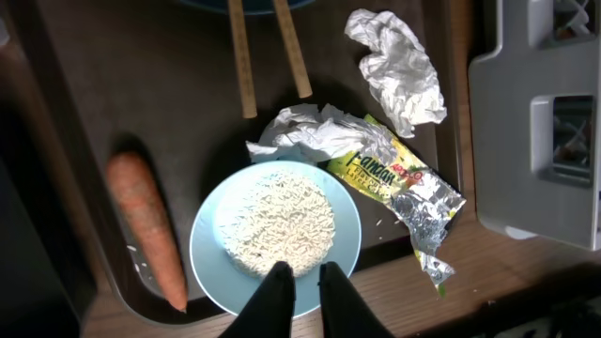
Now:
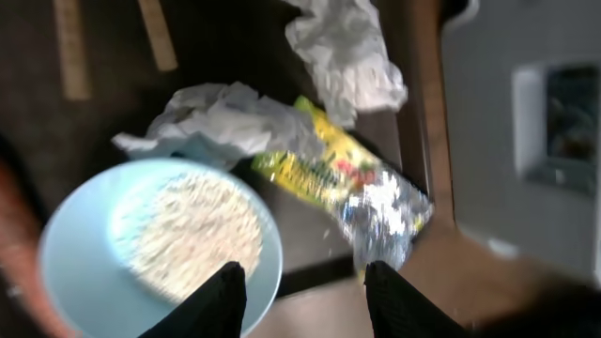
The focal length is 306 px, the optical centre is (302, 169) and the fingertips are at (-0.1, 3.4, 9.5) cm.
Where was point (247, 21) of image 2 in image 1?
[330, 55]
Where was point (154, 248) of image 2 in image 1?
[249, 233]
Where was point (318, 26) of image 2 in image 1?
[386, 62]
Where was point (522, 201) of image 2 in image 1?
[535, 195]
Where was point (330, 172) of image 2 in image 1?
[386, 173]
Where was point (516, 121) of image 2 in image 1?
[531, 136]
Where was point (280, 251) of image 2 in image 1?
[358, 232]
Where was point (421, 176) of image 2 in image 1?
[454, 176]
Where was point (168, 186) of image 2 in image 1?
[263, 183]
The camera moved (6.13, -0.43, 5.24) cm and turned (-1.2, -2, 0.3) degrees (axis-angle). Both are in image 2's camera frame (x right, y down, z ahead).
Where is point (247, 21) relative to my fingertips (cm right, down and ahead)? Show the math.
Match in image 1: (330, 55)
Lens distortion: small
Corrected for the turn = (330, 55) rotated by (1.2, 2, -0.3) degrees = (340, 47)
Parallax in x = 340 − 247 = 93 px
Pixels from centre = 340 − 302 = 38 px
Depth = (focal length × move right − pixels from centre × move ahead) ÷ parallax = (306 × 6.13 − 38 × 5.24) ÷ 93 = (1875.78 − 199.12) ÷ 93 = 1676.66 ÷ 93 = 18.0 cm
Right of the camera ≈ -3.3 cm
Down from the camera ≈ -8.9 cm
From the fingertips = (right, down, depth) − fingertips = (-3.3, -8.9, 18.0) − (-0.1, 3.4, 9.5) = (-3.2, -12.3, 8.5) cm
Between the fingers? no
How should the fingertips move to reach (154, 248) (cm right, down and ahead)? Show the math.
Match in image 1: (249, 233)
Lens distortion: small
Corrected for the turn = (249, 233) rotated by (1.2, 2, -0.3) degrees = (260, 226)
Parallax in x = 260 − 154 = 106 px
Pixels from centre = 260 − 302 = -42 px
Depth = (focal length × move right − pixels from centre × move ahead) ÷ parallax = (306 × 6.13 − (-42) × 5.24) ÷ 106 = (1875.78 − (-220.08)) ÷ 106 = 2095.86 ÷ 106 = 19.8 cm
Right of the camera = (x − centre x) × depth ÷ focal length = (154 − 302) × 19.8 ÷ 306 = -9.6 cm
Down from the camera = (y − centre y) × depth ÷ focal length = (248 − 169) × 19.8 ÷ 306 = 5.1 cm
From the fingertips = (right, down, depth) − fingertips = (-9.6, 5.1, 19.8) − (-0.1, 3.4, 9.5) = (-9.5, 1.7, 10.3) cm
Between the fingers? no
